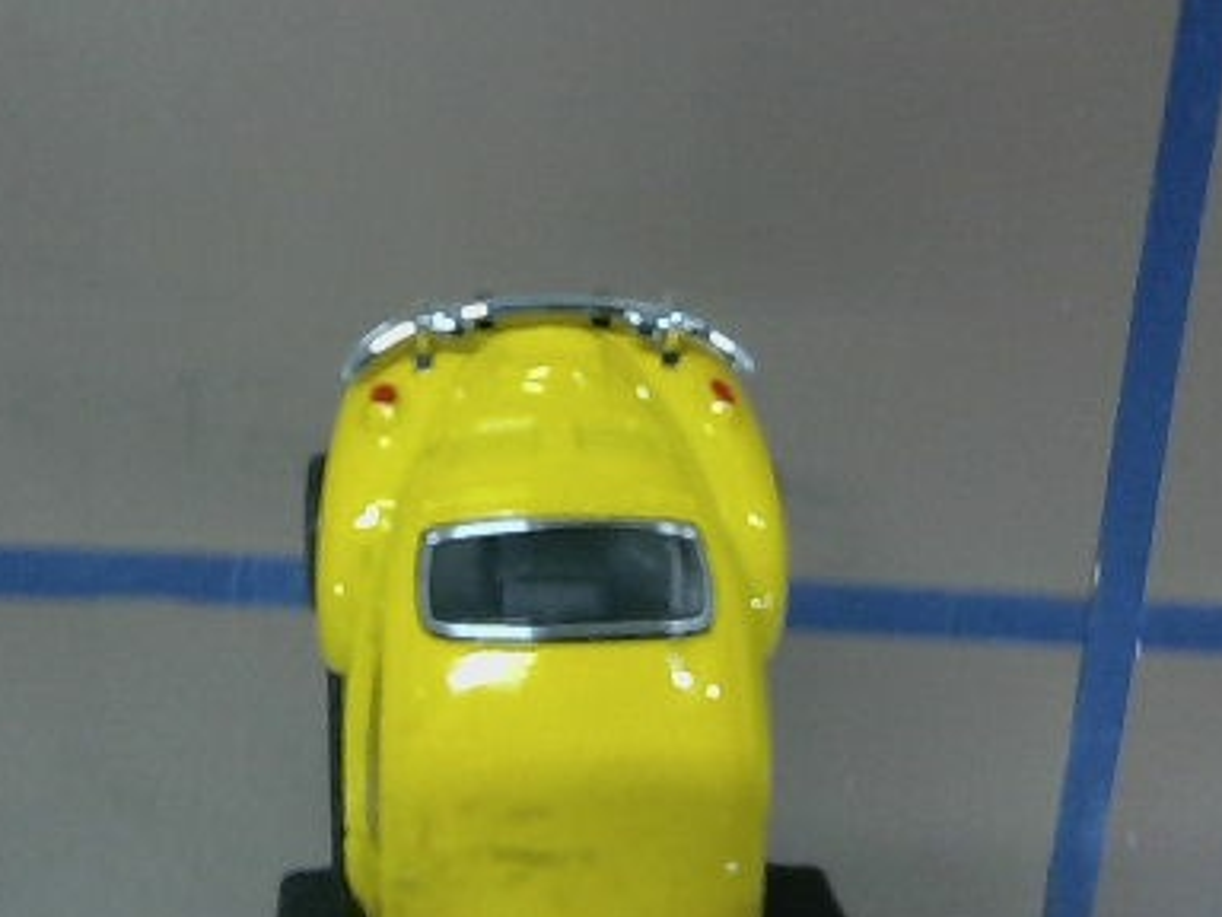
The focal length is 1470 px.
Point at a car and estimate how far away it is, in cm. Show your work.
Position in the image: (545, 501)
Edges: (335, 741), (768, 741)
Size in pixels = 768 − 335 = 433 px
Physical size ≈ 4.3 cm
Distance from the camera = focal length × physical size ÷ size in pixels = 1470 × 4.3 ÷ 433 = 14.6 cm
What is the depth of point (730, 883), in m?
0.138
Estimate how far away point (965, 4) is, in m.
0.253
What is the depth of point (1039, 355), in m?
0.266
